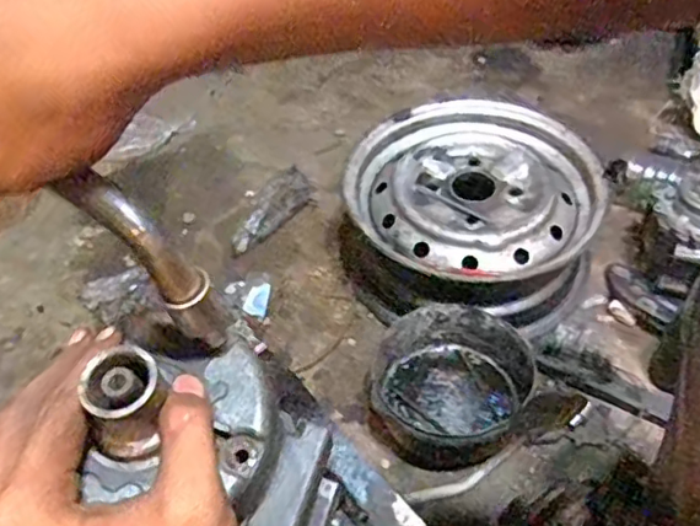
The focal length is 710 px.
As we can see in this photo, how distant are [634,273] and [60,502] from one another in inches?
35.92

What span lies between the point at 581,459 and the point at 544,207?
0.319m

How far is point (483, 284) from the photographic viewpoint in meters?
0.878

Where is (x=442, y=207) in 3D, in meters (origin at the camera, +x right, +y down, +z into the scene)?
(0.123, -0.074, 0.938)

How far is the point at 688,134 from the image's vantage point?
1.183 meters

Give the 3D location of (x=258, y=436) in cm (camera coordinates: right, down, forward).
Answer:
(-3.7, 7.1, 28.8)

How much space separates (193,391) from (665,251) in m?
0.809

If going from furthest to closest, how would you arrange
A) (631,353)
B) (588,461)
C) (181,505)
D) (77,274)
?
(77,274)
(631,353)
(588,461)
(181,505)

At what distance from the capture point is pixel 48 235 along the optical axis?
3.692 ft

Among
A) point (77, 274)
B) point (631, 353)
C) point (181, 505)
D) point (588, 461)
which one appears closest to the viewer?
point (181, 505)

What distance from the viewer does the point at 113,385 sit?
0.264m

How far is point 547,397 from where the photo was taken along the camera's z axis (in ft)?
2.909

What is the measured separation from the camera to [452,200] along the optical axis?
3.094 ft

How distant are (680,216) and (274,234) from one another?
1.860 ft

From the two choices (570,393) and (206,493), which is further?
(570,393)

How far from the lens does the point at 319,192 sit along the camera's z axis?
1.142 m

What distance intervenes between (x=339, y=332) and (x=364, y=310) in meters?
0.051

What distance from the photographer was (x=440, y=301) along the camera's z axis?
3.045 ft

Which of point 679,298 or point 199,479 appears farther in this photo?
point 679,298

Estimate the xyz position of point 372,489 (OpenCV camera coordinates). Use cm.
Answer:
(1.3, 12.7, 39.8)

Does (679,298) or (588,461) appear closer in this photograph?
(588,461)

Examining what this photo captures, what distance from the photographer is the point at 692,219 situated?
0.896 meters

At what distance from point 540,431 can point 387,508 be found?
20.35 inches
